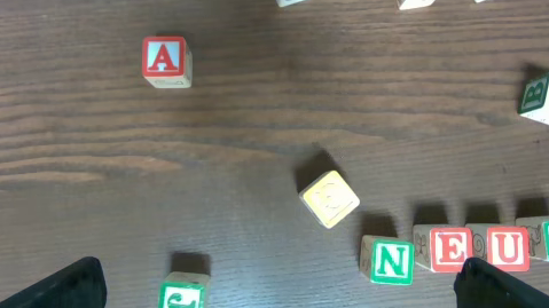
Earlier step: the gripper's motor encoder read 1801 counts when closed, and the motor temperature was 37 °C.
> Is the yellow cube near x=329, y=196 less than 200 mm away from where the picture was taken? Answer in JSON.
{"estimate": false}
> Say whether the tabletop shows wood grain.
Yes, it does.
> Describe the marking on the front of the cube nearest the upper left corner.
It has a red letter A on a white square with a red border.
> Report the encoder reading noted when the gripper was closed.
1801 counts
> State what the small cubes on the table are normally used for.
They are normally used for playing and for learning letters and spelling.
